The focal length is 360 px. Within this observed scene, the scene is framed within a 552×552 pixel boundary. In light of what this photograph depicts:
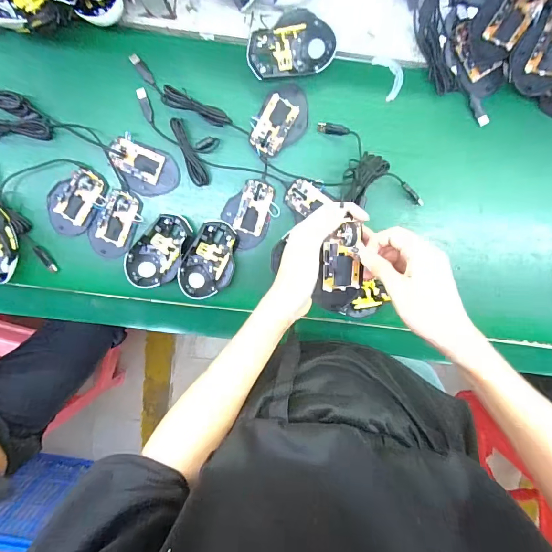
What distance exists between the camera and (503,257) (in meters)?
0.577

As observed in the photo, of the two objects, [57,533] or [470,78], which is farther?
[470,78]

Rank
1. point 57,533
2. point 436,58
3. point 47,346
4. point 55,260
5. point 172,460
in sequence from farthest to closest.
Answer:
point 47,346
point 55,260
point 436,58
point 172,460
point 57,533

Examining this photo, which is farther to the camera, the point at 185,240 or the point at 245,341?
the point at 185,240

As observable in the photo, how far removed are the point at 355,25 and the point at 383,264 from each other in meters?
0.378

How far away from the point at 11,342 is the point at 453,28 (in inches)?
44.04

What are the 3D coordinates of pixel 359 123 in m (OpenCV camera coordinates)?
(0.127, -0.232, 0.541)

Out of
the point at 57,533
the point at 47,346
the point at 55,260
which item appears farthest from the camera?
the point at 47,346

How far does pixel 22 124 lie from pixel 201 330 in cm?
40.4

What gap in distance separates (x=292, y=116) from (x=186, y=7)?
0.207 meters

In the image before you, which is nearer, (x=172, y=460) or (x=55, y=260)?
(x=172, y=460)

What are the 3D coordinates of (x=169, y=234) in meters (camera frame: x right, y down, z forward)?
(-0.165, -0.064, 0.553)

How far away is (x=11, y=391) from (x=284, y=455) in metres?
0.765

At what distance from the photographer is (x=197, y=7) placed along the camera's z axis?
0.501 metres

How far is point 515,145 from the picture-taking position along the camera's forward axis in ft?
1.770

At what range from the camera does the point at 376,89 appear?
53.3 cm

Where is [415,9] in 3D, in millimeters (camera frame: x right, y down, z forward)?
(194, -371, 495)

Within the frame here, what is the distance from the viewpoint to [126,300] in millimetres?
574

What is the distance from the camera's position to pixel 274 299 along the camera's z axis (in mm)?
378

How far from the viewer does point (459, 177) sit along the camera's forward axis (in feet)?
1.800

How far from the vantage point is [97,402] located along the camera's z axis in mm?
1285

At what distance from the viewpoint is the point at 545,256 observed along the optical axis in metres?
0.578

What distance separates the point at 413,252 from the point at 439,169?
0.893ft
